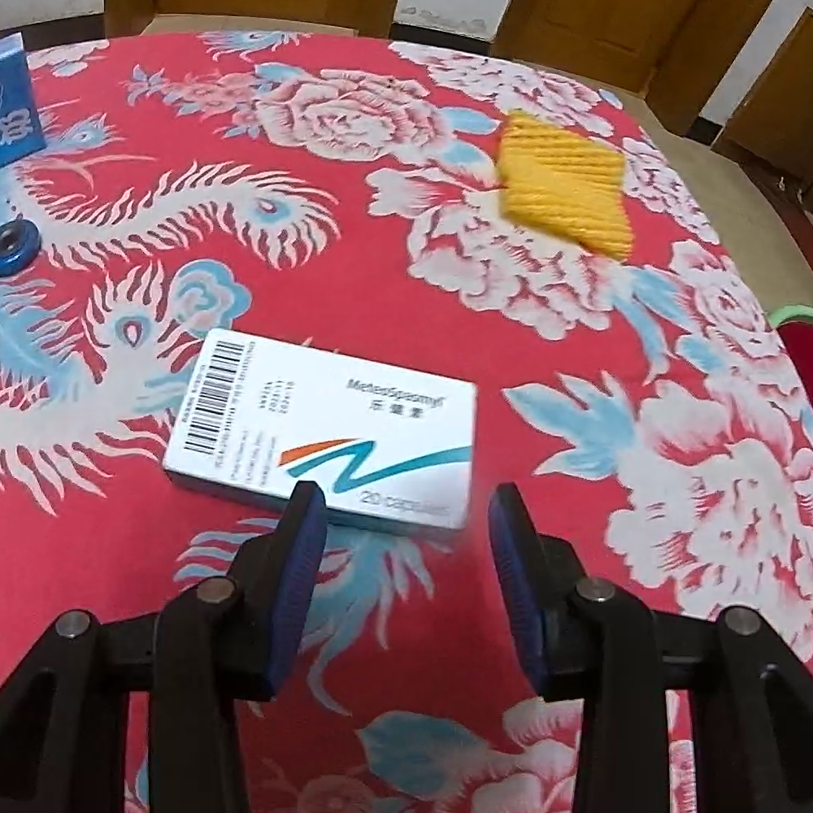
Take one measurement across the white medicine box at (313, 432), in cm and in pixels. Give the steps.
True span: about 8.8 cm
Edges: (181, 404), (470, 467)
Span in pixels = sqrt((470 - 181)^2 + (467 - 404)^2) = 296 px
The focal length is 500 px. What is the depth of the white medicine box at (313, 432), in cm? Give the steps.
Distance = focal length * true span / span in pixels = 500 * 8.8 / 296 = 14.9 cm
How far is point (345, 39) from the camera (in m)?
0.323
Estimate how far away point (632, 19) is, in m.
1.568
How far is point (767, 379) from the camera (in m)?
0.237
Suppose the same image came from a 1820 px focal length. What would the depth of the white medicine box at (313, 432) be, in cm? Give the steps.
Distance = focal length * true span / span in pixels = 1820 * 8.8 / 296 = 54.1 cm
